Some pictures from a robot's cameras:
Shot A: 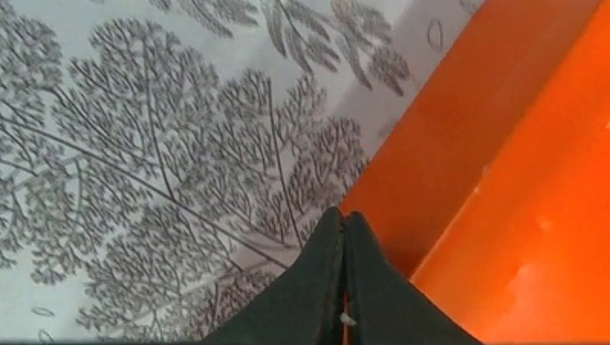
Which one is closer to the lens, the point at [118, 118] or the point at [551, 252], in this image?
the point at [551, 252]
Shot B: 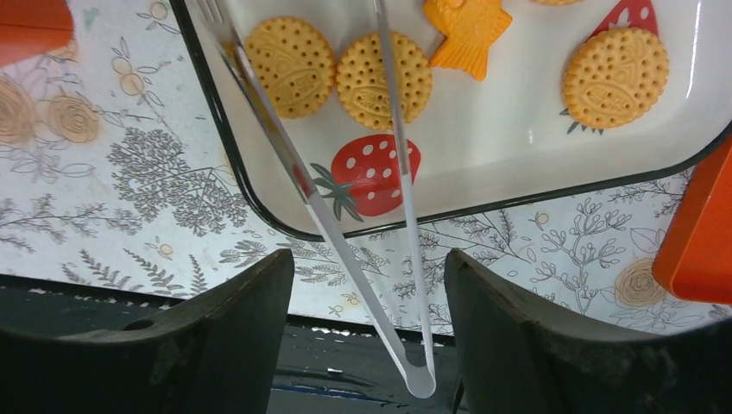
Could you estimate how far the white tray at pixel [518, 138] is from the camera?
20.7 cm
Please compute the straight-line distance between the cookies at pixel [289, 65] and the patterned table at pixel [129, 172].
12.1 cm
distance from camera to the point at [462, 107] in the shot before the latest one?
17.0 cm
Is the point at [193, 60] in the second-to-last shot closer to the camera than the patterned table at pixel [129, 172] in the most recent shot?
yes
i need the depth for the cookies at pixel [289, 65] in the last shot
18.3 cm
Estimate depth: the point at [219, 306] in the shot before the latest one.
20.3 cm
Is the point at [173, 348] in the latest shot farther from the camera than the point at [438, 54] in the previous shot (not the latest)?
no
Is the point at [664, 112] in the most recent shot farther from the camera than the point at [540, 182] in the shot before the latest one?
yes
